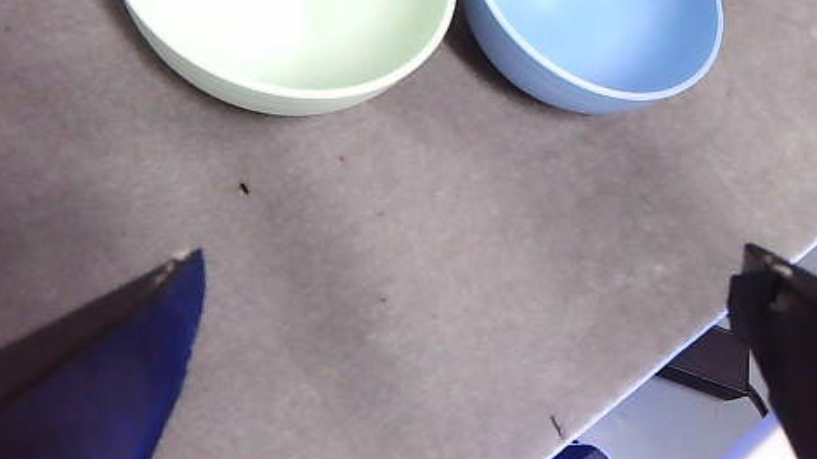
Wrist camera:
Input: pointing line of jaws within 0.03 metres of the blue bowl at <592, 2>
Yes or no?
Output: no
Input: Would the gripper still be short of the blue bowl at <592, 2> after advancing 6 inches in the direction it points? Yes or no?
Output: yes
